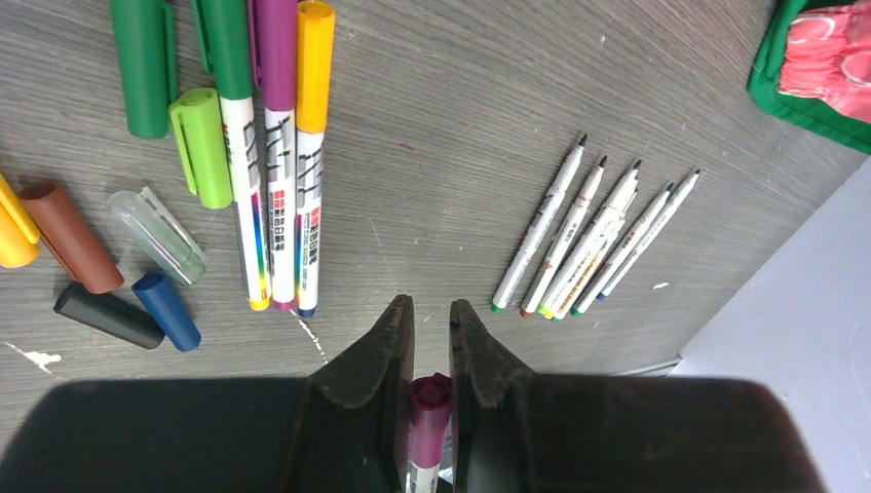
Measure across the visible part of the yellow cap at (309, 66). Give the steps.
Actual size ~ 1.1 cm
Opposite edges: (297, 66), (330, 67)
Size in pixels = sqrt((330 - 297)**2 + (67 - 66)**2) = 33 px
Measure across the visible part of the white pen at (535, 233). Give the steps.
Actual size ~ 13.1 cm
Opposite edges: (495, 311), (586, 135)
Size in pixels = sqrt((586 - 495)**2 + (311 - 135)**2) = 198 px
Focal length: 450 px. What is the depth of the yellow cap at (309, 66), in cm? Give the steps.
Depth = focal length * actual size / size in pixels = 450 * 1.1 / 33 = 15.0 cm
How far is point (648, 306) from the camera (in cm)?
49.6
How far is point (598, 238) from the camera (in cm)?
32.0
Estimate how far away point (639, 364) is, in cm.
63.5
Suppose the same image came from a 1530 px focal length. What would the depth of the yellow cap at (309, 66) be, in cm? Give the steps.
Depth = focal length * actual size / size in pixels = 1530 * 1.1 / 33 = 51.0 cm
